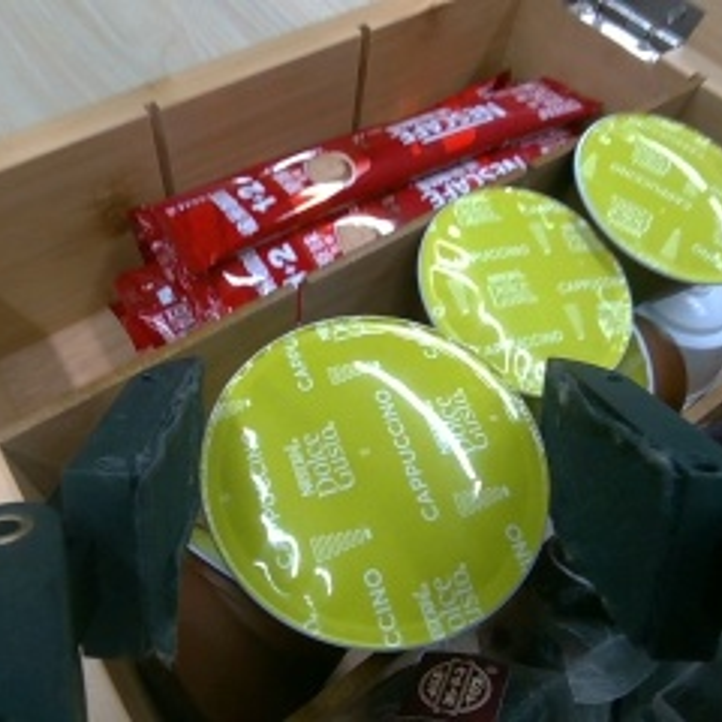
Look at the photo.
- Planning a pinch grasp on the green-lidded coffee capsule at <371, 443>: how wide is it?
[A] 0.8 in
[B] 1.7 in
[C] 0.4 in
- [B] 1.7 in
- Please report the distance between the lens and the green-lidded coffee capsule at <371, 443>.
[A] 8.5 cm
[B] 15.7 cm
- [A] 8.5 cm
